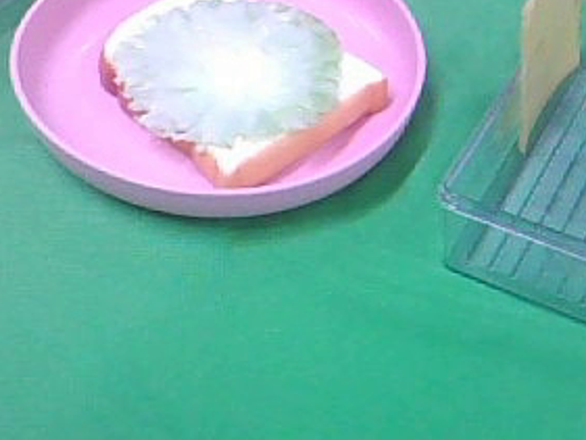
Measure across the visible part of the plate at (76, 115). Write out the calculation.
True size ≈ 20.1 cm
Opposite edges: (11, 75), (424, 75)
Apparent size = 424 − 11 = 413 px
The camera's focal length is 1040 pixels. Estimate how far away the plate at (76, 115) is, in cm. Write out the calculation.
Depth = focal length × true size / apparent size = 1040 × 20.1 / 413 = 50.6 cm
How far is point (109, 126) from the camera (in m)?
0.515
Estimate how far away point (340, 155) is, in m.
0.507
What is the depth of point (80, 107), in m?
0.522
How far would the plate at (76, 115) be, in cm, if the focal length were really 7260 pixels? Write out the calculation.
Depth = focal length × true size / apparent size = 7260 × 20.1 / 413 = 353.3 cm
